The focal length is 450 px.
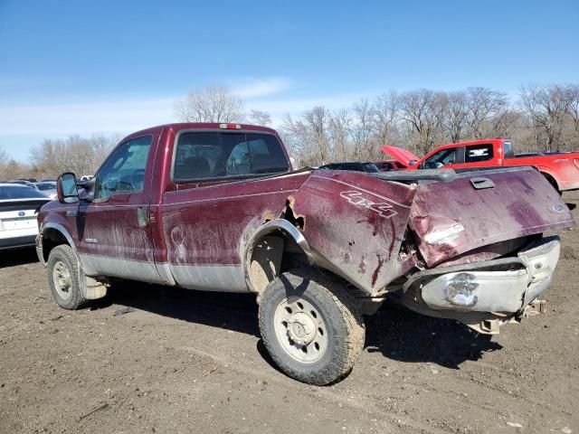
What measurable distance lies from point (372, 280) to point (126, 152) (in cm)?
315

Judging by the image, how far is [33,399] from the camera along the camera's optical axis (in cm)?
341

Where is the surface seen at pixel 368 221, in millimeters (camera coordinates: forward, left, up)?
(2830, -500, -31)

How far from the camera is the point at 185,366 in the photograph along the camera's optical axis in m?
3.79

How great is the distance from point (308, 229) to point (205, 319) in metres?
2.46

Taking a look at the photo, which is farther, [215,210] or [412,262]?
[215,210]

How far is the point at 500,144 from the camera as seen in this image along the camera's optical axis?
11.9m

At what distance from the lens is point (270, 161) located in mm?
5105

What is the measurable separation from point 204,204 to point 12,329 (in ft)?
10.3

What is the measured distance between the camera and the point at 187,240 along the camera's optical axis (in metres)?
3.90

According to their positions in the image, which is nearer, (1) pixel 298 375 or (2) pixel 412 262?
(2) pixel 412 262

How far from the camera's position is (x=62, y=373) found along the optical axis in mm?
3828

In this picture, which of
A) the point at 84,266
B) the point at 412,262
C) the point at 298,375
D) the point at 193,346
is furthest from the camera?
the point at 84,266

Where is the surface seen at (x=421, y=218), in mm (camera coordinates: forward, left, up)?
(2750, -808, -8)

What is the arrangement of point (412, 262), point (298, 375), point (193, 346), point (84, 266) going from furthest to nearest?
point (84, 266) → point (193, 346) → point (298, 375) → point (412, 262)

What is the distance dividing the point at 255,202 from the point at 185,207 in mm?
786

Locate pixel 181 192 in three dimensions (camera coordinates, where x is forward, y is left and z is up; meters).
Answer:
(3.97, 0.96, 0.22)

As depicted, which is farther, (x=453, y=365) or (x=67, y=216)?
(x=67, y=216)

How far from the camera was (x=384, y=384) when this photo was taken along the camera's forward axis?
3.31m

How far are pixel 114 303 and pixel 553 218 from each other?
5232 mm

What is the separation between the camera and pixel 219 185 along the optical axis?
3.69 meters

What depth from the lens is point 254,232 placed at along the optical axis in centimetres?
334

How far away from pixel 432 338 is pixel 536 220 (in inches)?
59.2
